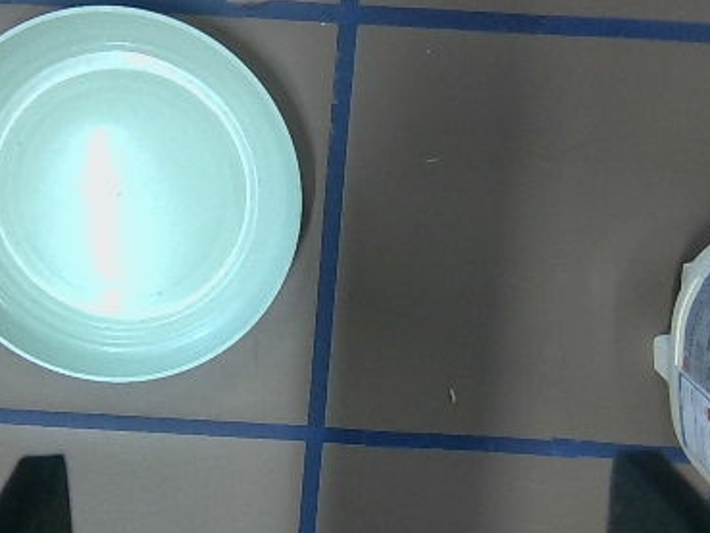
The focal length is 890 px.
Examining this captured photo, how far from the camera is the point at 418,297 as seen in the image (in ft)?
1.67

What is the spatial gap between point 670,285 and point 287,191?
0.719 ft

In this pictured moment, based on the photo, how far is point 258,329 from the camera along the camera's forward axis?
0.51 m

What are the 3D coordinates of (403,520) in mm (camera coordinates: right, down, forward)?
(28, 150, 532)

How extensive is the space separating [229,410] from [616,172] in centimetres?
25.3

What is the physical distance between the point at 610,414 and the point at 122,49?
342 millimetres

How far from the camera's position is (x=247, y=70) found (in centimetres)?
46.9

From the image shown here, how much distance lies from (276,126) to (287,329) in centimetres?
11.5

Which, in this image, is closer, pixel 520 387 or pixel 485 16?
pixel 485 16

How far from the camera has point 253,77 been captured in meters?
0.47

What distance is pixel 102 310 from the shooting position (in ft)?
1.61

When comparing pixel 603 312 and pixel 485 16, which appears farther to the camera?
pixel 603 312

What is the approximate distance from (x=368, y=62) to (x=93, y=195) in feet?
0.55

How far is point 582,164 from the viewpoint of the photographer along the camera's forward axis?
50.1 cm

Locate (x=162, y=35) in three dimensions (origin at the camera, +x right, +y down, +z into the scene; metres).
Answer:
(-0.102, -0.122, 0.464)

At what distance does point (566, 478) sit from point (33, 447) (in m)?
0.31

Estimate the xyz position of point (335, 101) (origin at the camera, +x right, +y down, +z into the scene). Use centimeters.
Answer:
(-1.1, -9.0, 48.4)

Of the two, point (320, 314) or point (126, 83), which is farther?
point (320, 314)

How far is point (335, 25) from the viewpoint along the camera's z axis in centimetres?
47.7

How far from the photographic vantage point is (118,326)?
0.49 m

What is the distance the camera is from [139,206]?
0.48m
